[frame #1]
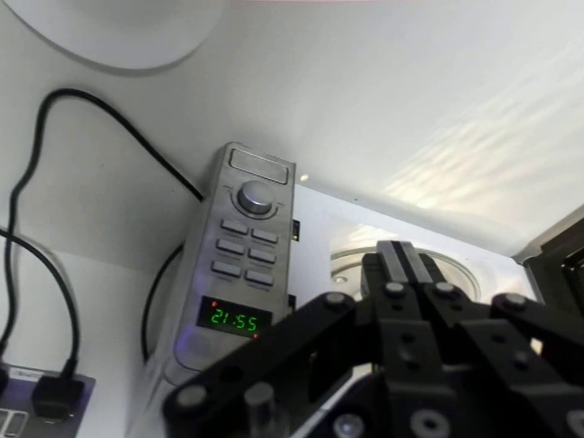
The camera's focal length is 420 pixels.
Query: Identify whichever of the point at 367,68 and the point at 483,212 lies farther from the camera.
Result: point at 483,212
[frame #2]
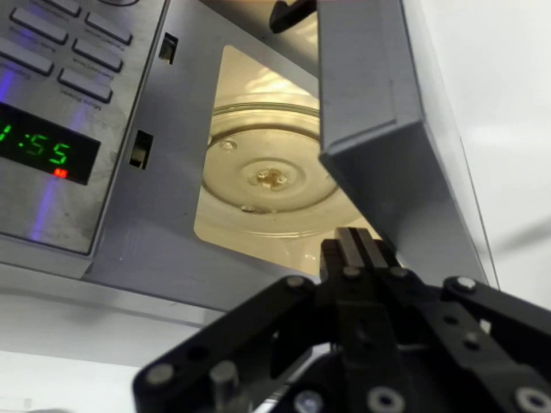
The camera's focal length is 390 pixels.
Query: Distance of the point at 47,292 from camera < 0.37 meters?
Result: Yes
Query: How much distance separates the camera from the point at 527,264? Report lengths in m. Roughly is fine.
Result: 0.78
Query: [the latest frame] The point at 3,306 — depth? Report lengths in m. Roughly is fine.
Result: 0.22
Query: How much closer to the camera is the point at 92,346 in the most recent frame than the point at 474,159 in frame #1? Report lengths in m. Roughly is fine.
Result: 0.13
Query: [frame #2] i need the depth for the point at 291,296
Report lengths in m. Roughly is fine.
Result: 0.11
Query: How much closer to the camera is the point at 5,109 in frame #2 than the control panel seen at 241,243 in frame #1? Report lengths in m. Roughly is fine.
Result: 0.19
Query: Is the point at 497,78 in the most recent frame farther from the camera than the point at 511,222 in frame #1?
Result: No
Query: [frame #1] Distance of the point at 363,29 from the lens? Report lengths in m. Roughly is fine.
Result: 0.35
